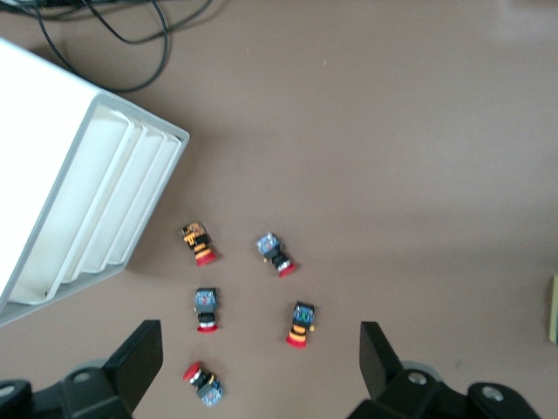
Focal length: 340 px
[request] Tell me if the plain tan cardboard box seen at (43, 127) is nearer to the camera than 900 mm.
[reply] not in view
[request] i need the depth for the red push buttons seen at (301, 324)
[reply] 605 mm
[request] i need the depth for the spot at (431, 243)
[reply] 613 mm
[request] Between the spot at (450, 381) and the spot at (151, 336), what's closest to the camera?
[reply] the spot at (151, 336)
